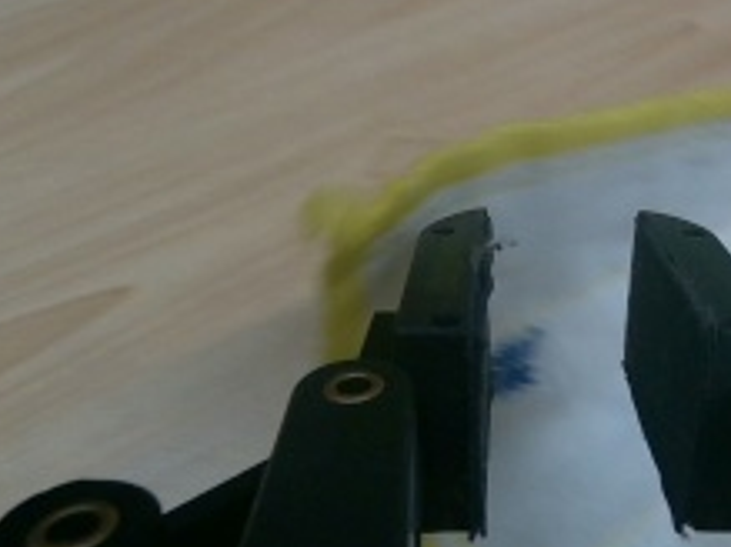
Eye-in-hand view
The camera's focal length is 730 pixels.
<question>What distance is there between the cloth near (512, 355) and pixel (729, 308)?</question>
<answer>The distance from the cloth near (512, 355) to pixel (729, 308) is 9.0 cm.</answer>
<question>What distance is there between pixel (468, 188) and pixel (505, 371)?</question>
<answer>The distance from pixel (468, 188) to pixel (505, 371) is 5.1 cm.</answer>
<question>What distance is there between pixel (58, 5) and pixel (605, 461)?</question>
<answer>The distance from pixel (58, 5) to pixel (605, 461) is 20.4 cm.</answer>
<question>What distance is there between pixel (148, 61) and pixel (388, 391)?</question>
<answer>The distance from pixel (148, 61) to pixel (388, 391) is 17.3 cm.</answer>
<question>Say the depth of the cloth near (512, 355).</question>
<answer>In this image, the depth of the cloth near (512, 355) is roughly 16.1 cm.</answer>
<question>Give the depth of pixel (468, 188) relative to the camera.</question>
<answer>The camera is separated from pixel (468, 188) by 18.5 cm.</answer>
